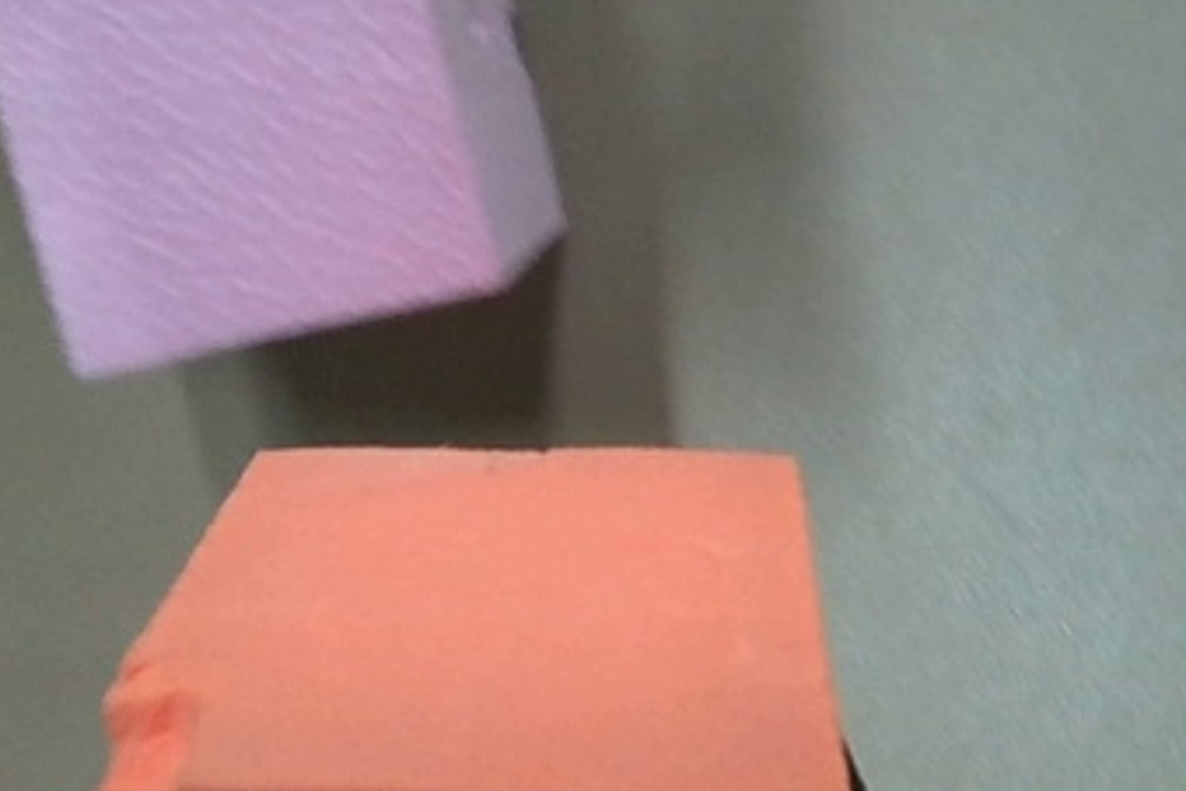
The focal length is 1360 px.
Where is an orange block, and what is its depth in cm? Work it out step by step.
Pixel: (477, 775)
Opposite edges: (117, 754), (841, 754)
Span in pixels = 841 - 117 = 724 px
Physical span ≈ 6.0 cm
Depth = focal length * physical span / span in pixels = 1360 * 6.0 / 724 = 11.3 cm
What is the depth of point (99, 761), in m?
0.25
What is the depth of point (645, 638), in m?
0.12
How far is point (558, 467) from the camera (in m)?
0.15
